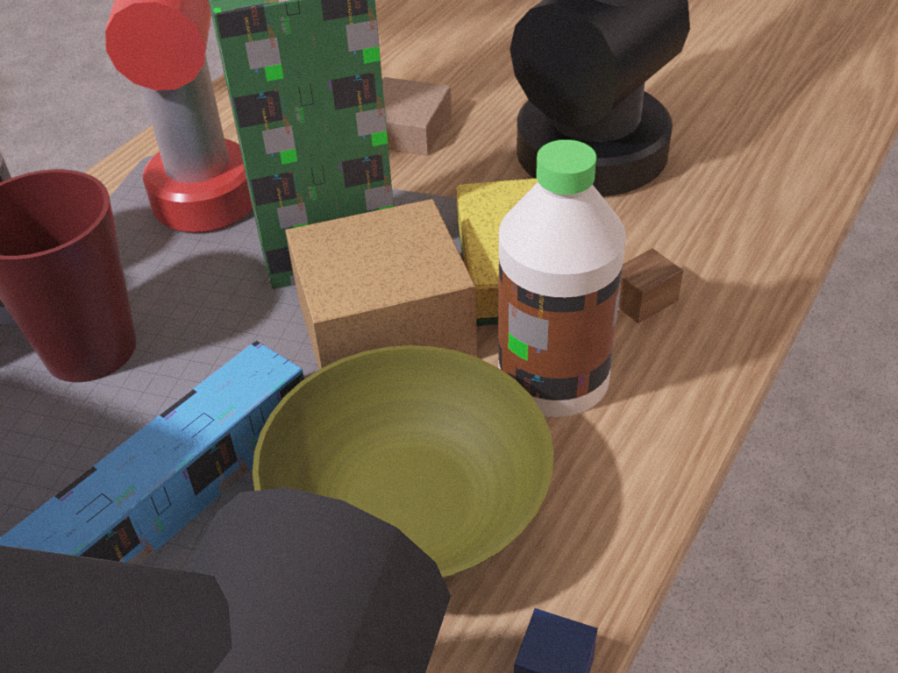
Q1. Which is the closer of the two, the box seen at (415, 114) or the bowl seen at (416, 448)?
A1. bowl

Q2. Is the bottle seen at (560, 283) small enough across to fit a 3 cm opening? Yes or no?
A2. no

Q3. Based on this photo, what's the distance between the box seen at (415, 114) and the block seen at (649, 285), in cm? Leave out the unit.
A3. 26.3

